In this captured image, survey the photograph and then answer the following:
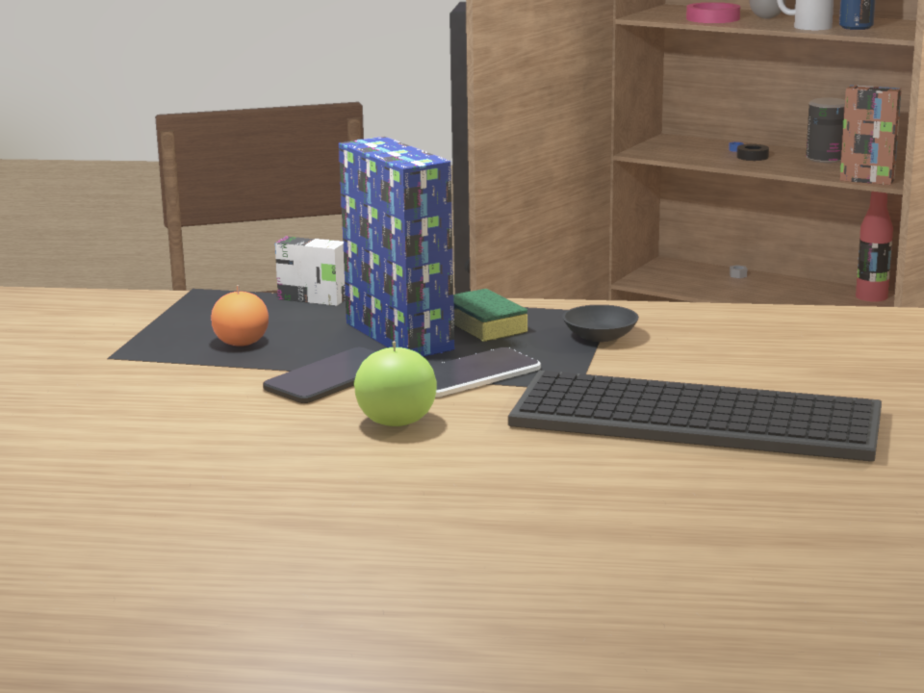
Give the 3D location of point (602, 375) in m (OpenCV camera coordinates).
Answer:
(0.148, 0.031, 1.710)

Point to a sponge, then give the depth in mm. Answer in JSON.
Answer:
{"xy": [488, 315], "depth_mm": 1863}

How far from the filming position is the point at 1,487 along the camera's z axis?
151.3 centimetres

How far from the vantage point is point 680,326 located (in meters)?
1.906

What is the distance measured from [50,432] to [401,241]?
425 mm

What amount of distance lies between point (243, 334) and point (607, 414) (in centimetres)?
46.0

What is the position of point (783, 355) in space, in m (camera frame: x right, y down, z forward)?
(0.359, 0.010, 1.810)

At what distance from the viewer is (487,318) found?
1856 mm

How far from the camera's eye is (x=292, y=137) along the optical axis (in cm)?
331.9

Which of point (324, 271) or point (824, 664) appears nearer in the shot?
point (824, 664)

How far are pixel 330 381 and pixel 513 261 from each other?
125.6 cm

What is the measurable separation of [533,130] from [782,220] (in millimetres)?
607

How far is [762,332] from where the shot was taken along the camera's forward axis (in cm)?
188.3

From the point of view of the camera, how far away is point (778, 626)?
1.250 meters

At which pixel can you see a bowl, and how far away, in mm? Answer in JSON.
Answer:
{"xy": [601, 321], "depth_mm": 1901}

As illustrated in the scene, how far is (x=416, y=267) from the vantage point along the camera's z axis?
178.2cm

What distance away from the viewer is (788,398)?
1640 mm

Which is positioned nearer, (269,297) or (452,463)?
(452,463)
